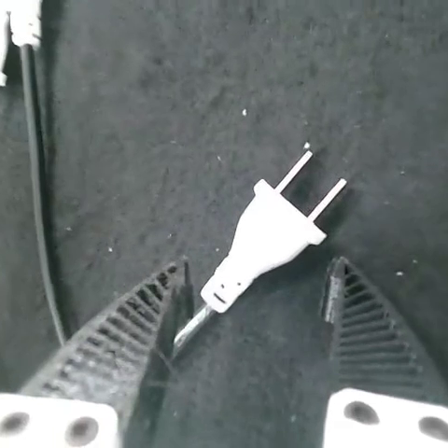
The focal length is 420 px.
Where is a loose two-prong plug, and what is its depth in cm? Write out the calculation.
Pixel: (271, 232)
Endpoints: (249, 204), (289, 262)
Apparent size = √((289 − 249)² + (262 − 204)²) = 70 px
True size ≈ 2.0 cm
Distance = focal length × true size ÷ apparent size = 420 × 2.0 ÷ 70 = 12.0 cm
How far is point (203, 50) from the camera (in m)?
0.14
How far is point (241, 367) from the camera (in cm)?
13.5
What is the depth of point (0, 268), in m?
0.16
